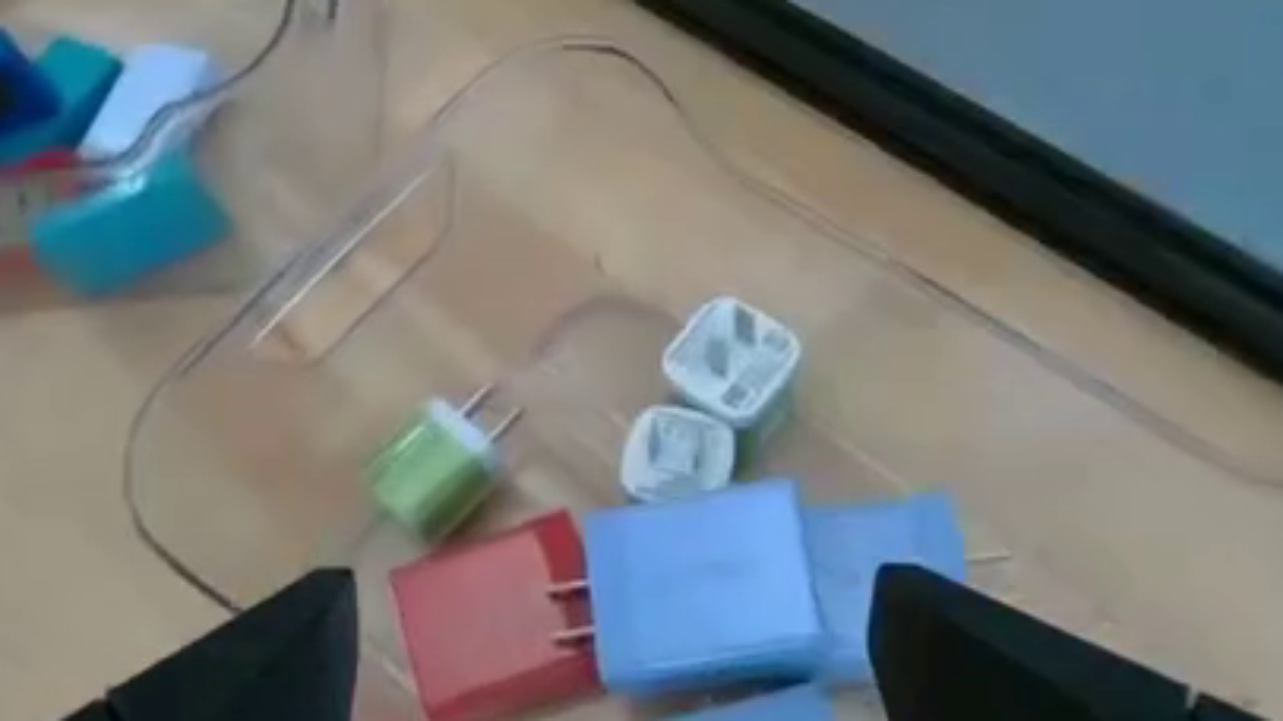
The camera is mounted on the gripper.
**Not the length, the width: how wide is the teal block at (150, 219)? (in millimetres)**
~33 mm.

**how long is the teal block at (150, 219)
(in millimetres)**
~69 mm.

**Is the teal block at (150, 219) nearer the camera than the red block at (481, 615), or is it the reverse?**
The red block.

